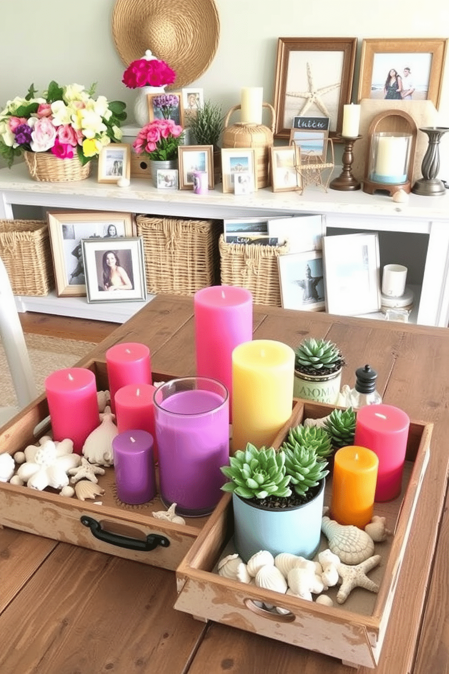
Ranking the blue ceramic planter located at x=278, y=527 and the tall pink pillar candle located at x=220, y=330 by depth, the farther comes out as the tall pink pillar candle.
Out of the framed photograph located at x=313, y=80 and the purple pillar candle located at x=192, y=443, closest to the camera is the purple pillar candle.
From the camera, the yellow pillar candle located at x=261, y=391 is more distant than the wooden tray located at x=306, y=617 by 20 centimeters.
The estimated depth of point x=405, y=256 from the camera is 316 centimeters.
